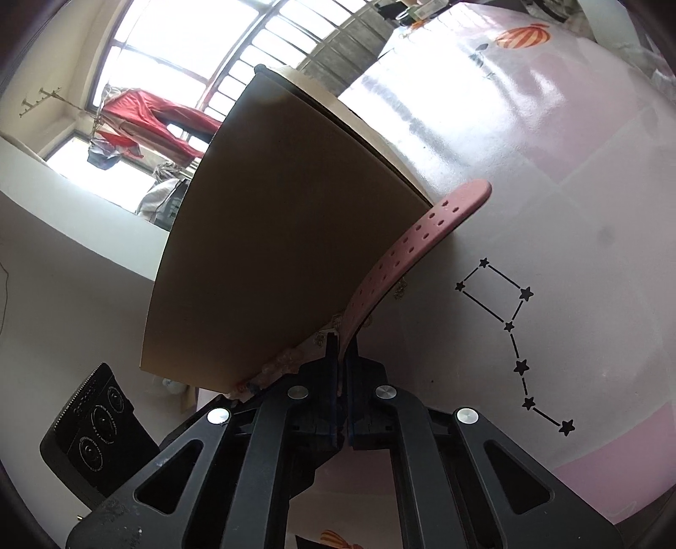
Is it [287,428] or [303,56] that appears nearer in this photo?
[287,428]

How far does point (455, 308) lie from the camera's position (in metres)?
0.111

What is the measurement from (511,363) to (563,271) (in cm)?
4.2

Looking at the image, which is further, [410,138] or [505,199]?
[410,138]

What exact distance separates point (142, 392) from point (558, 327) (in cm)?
168.1

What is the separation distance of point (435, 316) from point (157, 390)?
1608 mm

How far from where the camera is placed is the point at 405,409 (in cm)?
6.6

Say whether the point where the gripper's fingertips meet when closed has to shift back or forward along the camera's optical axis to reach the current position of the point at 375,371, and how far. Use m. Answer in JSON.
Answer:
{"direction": "back", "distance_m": 0.041}

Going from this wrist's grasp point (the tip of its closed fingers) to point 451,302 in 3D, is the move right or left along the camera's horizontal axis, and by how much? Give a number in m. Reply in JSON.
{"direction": "right", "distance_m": 0.050}

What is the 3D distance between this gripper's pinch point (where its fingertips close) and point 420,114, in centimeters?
19.9

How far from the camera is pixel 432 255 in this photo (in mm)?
132

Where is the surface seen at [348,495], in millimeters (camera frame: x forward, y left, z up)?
(106, -3, -121)

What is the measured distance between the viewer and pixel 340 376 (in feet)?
0.291

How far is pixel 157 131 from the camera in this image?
1.108 meters

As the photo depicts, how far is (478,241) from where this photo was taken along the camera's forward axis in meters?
0.113

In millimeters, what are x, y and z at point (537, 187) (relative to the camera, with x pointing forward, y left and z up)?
(93, -93, 43)

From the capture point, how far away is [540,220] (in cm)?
8.9

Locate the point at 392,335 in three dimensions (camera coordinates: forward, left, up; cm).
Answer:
(13.3, -2.6, -3.1)

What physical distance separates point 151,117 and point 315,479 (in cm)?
197.5

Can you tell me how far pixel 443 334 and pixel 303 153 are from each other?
0.096 metres

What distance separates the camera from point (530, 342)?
3.07 inches

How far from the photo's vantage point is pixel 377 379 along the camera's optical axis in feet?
0.277

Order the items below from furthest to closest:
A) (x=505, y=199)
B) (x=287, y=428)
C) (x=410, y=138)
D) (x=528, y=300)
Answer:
(x=410, y=138)
(x=505, y=199)
(x=528, y=300)
(x=287, y=428)

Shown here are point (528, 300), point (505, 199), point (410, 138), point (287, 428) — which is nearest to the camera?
point (287, 428)

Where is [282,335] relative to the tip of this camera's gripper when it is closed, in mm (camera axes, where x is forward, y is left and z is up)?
(48, 44, -5)

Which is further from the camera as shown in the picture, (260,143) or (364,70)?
(364,70)

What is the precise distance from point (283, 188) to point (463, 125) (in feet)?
0.454
